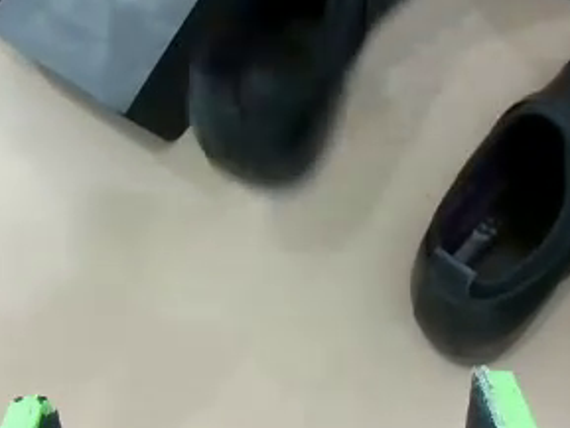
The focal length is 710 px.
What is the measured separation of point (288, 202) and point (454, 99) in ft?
0.459

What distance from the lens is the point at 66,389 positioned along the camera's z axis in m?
0.472

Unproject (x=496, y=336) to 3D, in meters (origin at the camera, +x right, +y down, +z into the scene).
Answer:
(0.114, 0.065, 0.369)

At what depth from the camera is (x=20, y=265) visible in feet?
1.742

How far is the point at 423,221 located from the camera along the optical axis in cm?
46.2

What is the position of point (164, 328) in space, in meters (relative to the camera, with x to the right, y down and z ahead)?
(-0.081, 0.077, 0.474)

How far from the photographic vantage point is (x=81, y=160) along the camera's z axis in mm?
562

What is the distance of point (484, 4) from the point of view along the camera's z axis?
1.743 feet

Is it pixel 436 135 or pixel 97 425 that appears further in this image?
pixel 436 135

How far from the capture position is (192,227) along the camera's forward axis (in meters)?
0.506

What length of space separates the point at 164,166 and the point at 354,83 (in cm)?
15.6

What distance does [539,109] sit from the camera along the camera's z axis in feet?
1.184

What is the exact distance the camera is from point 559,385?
1.282 feet

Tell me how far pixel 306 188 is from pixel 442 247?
0.477ft

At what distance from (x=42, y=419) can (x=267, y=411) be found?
0.324 m

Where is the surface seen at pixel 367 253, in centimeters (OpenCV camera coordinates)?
(5.4, 2.5, 46.2)

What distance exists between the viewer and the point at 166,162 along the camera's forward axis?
53.8 cm

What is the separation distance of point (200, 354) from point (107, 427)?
0.263 feet

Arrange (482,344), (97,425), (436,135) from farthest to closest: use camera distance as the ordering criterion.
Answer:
1. (436,135)
2. (97,425)
3. (482,344)

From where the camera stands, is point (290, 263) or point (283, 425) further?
point (290, 263)

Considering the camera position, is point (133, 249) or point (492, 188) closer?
point (492, 188)

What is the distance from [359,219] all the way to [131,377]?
0.611 feet

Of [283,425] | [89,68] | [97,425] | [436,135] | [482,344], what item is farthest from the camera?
[89,68]
